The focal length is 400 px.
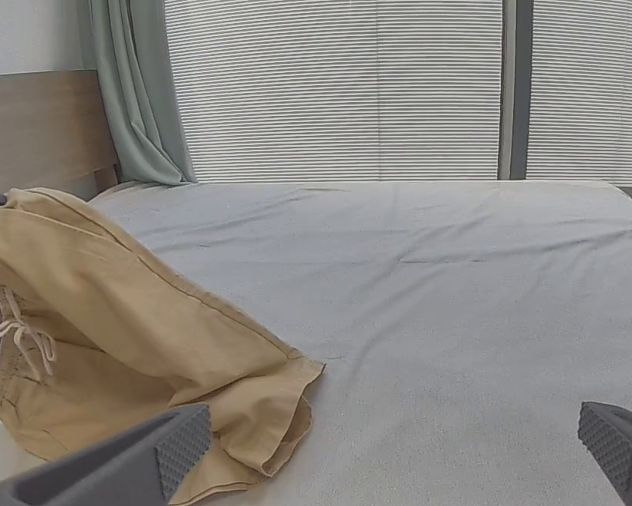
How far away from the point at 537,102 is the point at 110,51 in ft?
5.325

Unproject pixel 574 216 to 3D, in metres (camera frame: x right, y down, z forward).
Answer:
(0.709, -0.091, 0.944)

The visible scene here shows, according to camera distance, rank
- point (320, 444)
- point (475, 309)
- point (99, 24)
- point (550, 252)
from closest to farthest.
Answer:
point (320, 444)
point (475, 309)
point (550, 252)
point (99, 24)

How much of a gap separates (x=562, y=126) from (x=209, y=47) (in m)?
1.429

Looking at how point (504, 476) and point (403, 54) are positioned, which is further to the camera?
point (403, 54)

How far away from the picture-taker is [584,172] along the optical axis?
1.294 metres

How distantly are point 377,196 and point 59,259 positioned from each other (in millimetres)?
1007

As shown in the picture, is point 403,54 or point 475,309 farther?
point 403,54

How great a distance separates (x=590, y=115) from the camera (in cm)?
121.1

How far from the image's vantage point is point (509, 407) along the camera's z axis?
1.360 ft

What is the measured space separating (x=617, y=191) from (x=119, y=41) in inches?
75.09

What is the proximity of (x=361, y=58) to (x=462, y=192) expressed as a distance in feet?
2.147

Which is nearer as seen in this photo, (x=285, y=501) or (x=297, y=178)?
(x=285, y=501)

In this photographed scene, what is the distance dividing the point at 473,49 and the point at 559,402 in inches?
53.29

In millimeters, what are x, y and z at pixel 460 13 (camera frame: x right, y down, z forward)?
(521, -902, 1264)

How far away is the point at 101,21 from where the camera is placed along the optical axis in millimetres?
1286

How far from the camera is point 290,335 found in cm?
60.3

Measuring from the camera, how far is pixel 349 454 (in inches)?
15.75

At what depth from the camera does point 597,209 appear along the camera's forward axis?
975 mm

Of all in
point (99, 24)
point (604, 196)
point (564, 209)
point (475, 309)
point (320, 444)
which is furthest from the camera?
point (99, 24)

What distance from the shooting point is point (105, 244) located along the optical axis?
39.3 cm

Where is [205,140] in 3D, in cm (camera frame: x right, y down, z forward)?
(-47.3, -45.9, 162.1)

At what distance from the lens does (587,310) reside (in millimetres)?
557
